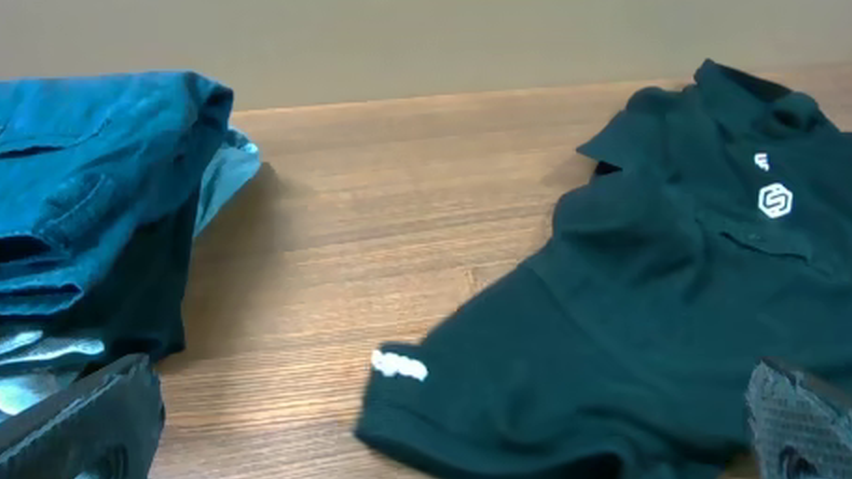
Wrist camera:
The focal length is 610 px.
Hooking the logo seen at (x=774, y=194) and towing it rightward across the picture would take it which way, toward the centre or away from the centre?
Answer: Away from the centre
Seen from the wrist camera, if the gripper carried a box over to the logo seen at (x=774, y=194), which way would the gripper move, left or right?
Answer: Right
